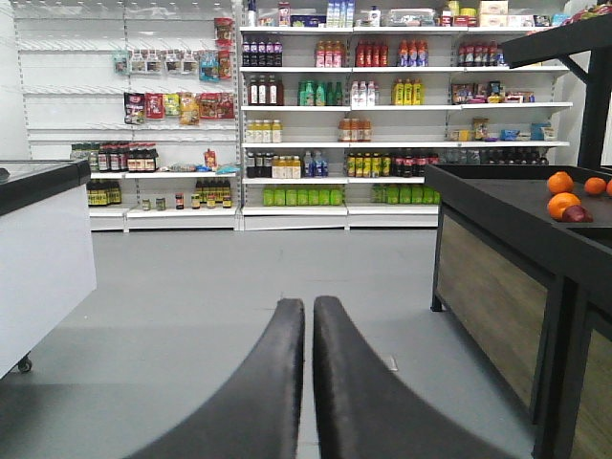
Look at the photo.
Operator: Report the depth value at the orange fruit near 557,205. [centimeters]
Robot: The camera is 141.8 centimetres from the orange fruit near 557,205.
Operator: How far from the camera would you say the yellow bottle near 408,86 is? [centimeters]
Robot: About 384.0 centimetres from the camera.
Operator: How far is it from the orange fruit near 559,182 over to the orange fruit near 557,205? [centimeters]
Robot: Best guess: 38.6 centimetres.
